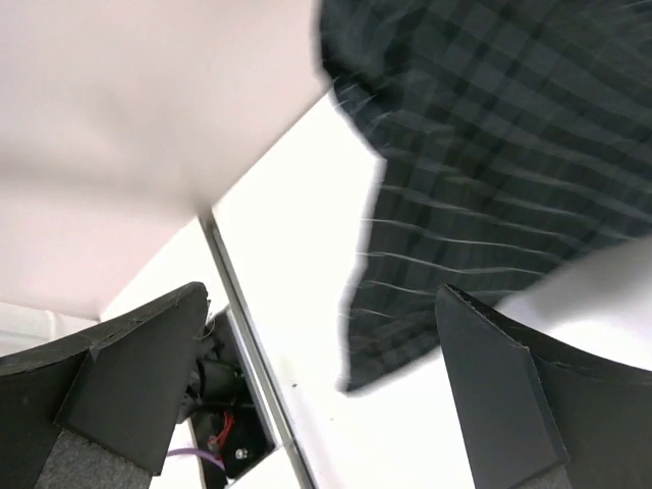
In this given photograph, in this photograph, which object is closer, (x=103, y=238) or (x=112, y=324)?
(x=112, y=324)

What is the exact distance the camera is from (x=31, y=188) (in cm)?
52.0

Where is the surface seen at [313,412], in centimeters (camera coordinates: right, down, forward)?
(-2.4, 18.6, 43.4)

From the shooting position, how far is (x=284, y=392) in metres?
0.463

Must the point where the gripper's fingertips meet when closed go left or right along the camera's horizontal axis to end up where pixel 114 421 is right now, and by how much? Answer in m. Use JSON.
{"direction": "left", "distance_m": 0.044}

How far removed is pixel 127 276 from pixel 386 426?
20.63 inches

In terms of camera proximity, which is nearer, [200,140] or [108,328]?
[108,328]

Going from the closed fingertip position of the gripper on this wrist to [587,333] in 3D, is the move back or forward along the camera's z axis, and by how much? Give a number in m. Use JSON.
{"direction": "forward", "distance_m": 0.176}

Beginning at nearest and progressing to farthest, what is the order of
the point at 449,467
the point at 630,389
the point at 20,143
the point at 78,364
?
the point at 630,389, the point at 78,364, the point at 449,467, the point at 20,143

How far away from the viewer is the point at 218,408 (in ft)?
1.554

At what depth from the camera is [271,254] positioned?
56.0cm

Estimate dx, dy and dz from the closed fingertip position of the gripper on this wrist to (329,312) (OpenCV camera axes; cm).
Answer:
(-0.1, 6.4, 32.1)

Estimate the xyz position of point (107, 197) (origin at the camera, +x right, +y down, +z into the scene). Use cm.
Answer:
(-33.1, -6.5, 57.6)

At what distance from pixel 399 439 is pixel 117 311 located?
55.4cm

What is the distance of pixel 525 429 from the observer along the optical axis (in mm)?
80

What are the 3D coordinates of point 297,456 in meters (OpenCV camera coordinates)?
(-0.040, 0.231, 0.425)

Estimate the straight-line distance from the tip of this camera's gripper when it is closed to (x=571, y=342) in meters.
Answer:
0.278

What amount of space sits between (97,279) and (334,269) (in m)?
0.435

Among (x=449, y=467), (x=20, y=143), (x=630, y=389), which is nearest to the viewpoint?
(x=630, y=389)

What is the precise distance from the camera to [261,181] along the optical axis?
0.631 m

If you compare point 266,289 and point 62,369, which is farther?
point 266,289

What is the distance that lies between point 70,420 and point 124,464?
27mm

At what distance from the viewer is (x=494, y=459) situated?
0.311 feet

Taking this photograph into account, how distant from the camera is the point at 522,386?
81mm

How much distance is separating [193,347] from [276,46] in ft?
1.668

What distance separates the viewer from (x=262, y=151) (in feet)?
2.121

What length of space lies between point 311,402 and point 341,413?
41 mm
